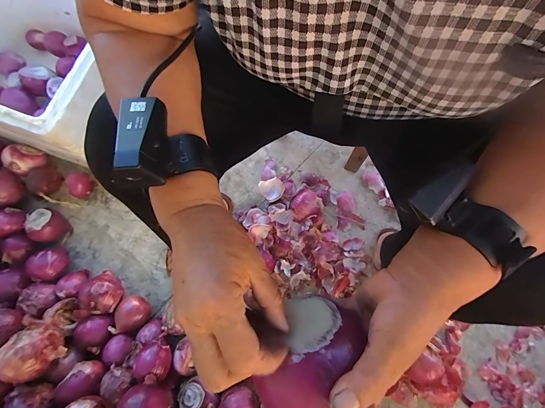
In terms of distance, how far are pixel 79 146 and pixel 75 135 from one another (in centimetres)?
3.0

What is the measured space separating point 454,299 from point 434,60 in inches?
7.10

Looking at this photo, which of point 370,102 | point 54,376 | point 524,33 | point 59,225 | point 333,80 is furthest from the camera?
point 59,225

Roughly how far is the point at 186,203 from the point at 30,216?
72.5cm

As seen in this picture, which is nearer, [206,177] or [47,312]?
[206,177]

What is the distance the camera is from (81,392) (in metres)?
0.541

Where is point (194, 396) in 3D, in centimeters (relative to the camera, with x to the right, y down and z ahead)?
(-16.5, 41.1, 56.2)

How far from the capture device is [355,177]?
30.29 inches

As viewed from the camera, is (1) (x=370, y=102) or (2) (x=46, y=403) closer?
(1) (x=370, y=102)

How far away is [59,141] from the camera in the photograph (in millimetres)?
565

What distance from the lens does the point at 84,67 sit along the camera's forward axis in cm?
56.2

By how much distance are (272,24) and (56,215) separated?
78.3 centimetres

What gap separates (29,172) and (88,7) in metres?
0.713

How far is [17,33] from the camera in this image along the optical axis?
84.6 centimetres

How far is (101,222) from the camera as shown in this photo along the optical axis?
2.485 feet

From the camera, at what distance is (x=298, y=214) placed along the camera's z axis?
713 mm

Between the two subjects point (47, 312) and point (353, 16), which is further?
point (47, 312)

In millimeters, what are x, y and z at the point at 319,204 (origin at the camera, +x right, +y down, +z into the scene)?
(131, 1, 728)

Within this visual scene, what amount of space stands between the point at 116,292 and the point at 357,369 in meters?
0.638

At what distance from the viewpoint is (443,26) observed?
0.587ft

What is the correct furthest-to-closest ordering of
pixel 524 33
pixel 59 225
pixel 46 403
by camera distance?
pixel 59 225, pixel 46 403, pixel 524 33

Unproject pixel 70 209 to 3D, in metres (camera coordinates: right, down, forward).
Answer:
(-0.573, 0.017, 0.751)

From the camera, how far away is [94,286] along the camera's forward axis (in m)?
0.623
